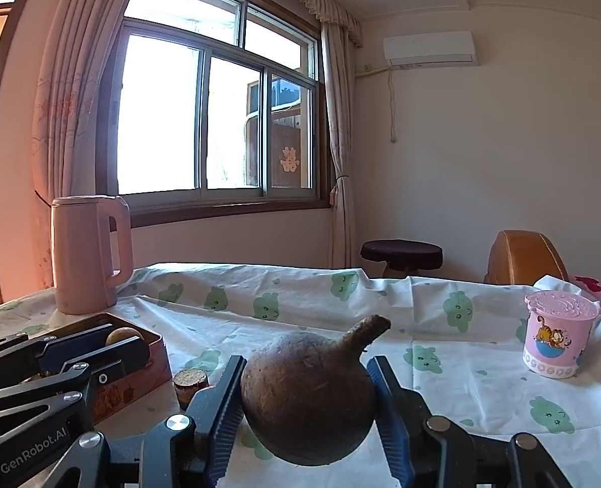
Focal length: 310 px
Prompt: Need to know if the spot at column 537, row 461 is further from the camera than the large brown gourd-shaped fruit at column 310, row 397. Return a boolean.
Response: False

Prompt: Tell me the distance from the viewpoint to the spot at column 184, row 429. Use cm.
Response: 6.7 centimetres

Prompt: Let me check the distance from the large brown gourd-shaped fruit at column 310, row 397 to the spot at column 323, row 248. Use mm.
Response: 2430 millimetres

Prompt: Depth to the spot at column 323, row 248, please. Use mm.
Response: 2505 millimetres

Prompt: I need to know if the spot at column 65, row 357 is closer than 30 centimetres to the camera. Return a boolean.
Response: True

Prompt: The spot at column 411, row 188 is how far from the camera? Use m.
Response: 2.435 metres

